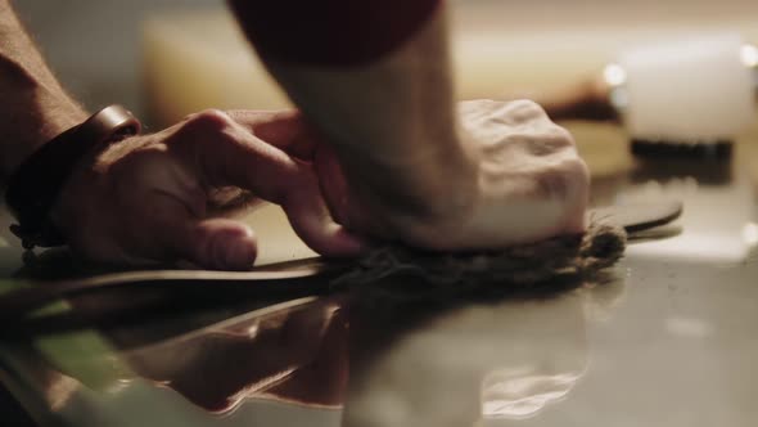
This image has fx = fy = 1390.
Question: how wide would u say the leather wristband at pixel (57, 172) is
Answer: approximately 0.017 m

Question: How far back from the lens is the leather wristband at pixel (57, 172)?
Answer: approximately 0.531 m

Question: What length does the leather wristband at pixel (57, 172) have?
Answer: approximately 0.063 m

